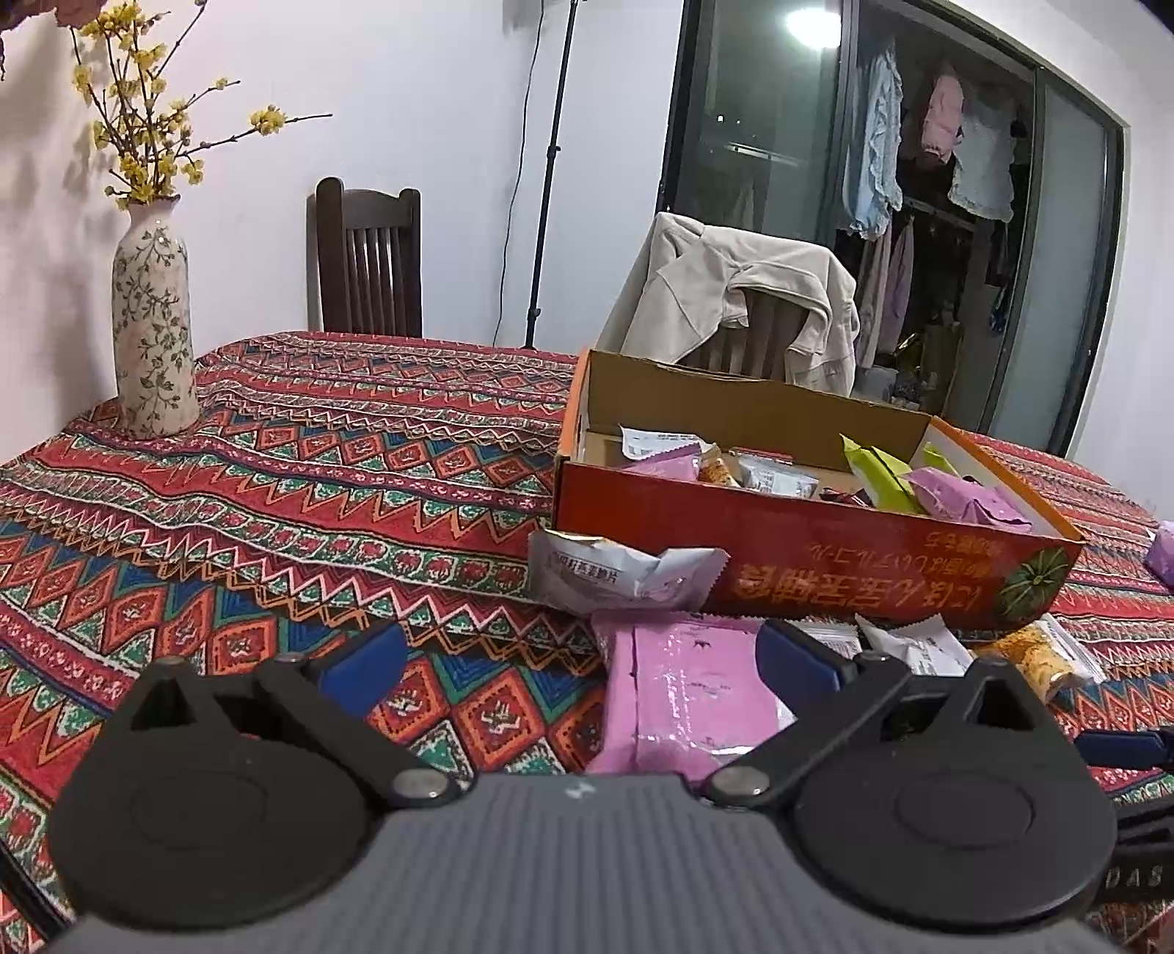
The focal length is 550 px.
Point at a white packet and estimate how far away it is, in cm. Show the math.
Position in the image: (577, 574)
Endpoints: (529, 568), (711, 589)
Apparent size = √((711 − 529)² + (589 − 568)²) = 183 px
True size ≈ 7.3 cm
Depth = focal length × true size / apparent size = 550 × 7.3 / 183 = 21.9 cm
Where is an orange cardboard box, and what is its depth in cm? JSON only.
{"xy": [800, 558], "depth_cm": 23.7}
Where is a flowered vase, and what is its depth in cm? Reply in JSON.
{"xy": [152, 312], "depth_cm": 30.5}
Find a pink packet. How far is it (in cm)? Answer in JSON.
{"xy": [947, 498], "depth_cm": 25.6}
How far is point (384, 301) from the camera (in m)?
0.978
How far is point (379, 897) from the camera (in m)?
0.039
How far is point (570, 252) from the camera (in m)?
1.724
